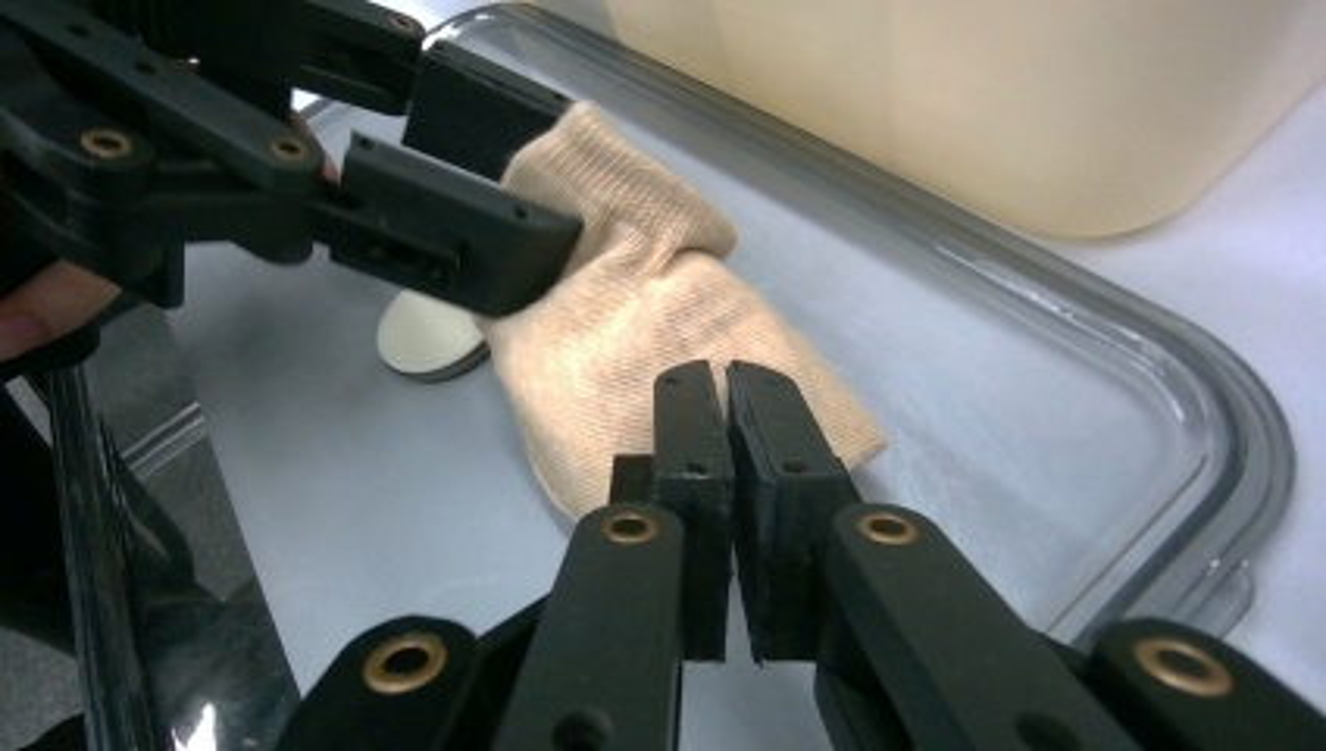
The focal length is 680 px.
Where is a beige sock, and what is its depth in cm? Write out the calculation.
Pixel: (658, 333)
Opposite edges: (522, 431), (733, 274)
Size in pixels = √((733 - 522)² + (431 - 274)²) = 263 px
Actual size ≈ 4.5 cm
Distance = focal length · actual size / size in pixels = 680 · 4.5 / 263 = 11.6 cm
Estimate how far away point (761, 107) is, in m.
0.189
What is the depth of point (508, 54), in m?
0.257
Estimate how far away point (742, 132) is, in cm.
19.0
